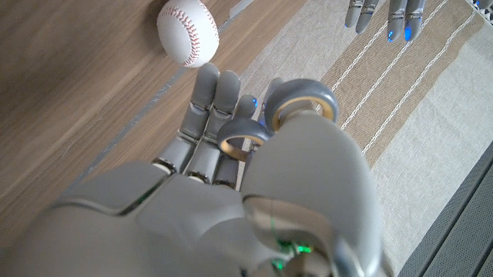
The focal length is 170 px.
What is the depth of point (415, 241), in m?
0.587
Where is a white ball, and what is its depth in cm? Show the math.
Location: (187, 29)
Edges: (159, 33), (217, 33)
Apparent size = 217 - 159 = 58 px
Actual size ≈ 6.6 cm
Depth = focal length * actual size / apparent size = 170 * 6.6 / 58 = 19.3 cm
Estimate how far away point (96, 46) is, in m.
0.178
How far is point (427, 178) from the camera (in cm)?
60.3
